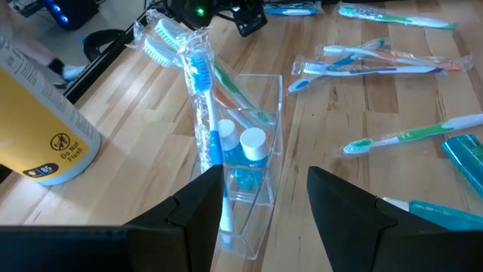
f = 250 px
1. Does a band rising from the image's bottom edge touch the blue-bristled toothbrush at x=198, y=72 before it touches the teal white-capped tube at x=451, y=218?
no
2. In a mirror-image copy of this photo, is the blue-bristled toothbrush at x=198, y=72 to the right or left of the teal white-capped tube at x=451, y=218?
right
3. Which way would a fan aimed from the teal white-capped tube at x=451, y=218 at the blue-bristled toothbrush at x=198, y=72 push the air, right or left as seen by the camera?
left
